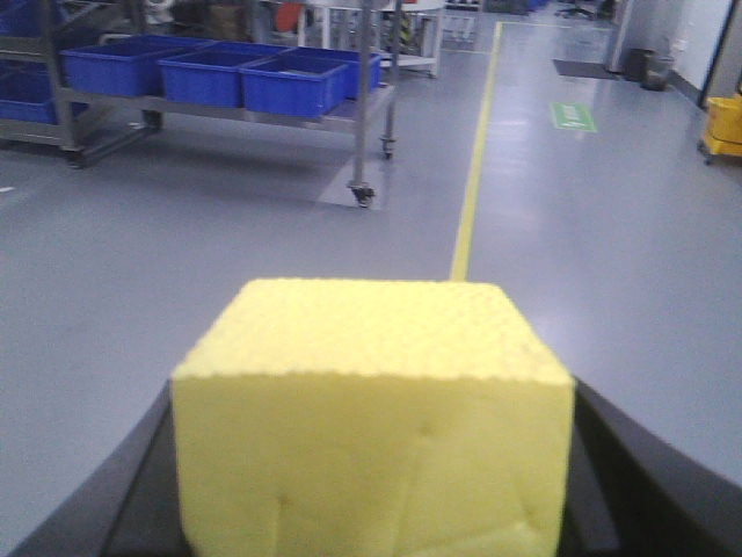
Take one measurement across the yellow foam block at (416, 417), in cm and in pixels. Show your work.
Physical size ≈ 5.3 cm
Opposite edges: (174, 417), (572, 417)
Apparent size = 572 - 174 = 398 px
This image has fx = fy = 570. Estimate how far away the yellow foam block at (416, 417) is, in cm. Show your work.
Distance from the camera = focal length * physical size / apparent size = 570 * 5.3 / 398 = 7.6 cm
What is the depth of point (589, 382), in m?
1.60
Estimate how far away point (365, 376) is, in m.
0.07
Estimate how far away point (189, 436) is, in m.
0.08
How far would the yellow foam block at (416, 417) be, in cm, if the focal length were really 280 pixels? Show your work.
Distance from the camera = focal length * physical size / apparent size = 280 * 5.3 / 398 = 3.7 cm
